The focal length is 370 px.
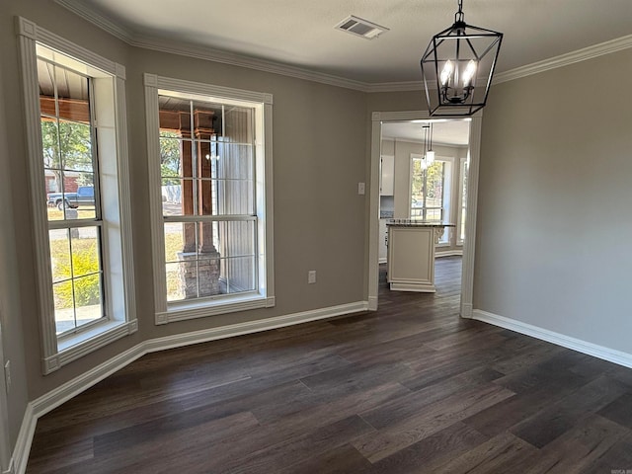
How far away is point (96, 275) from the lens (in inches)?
109

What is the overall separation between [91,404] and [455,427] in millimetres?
2234

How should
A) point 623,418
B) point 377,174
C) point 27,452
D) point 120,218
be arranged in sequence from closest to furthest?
point 27,452 → point 623,418 → point 120,218 → point 377,174

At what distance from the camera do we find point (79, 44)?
2.40 m

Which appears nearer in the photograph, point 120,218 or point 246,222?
point 120,218

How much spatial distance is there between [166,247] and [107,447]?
1650 mm

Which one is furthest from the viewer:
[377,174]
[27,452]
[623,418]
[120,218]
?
[377,174]

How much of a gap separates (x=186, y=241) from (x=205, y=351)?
3.20 feet

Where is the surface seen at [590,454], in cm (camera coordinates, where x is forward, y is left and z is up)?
(191, -141, -112)

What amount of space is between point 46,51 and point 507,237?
13.2 feet

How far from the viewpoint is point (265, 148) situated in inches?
137

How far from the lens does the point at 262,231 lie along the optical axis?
361 cm

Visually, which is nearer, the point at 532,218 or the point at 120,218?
the point at 120,218

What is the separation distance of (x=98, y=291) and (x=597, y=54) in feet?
14.2

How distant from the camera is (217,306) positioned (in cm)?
341

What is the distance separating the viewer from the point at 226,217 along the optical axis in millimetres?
3475

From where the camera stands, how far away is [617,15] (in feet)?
8.09

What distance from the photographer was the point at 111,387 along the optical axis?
255cm

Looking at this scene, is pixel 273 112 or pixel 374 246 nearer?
pixel 273 112

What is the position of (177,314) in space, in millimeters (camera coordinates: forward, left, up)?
(3219, 1205, -673)

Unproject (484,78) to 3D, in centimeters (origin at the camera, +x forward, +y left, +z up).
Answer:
(375, -170, 160)

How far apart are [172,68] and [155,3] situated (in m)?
0.66

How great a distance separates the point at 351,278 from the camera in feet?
13.9
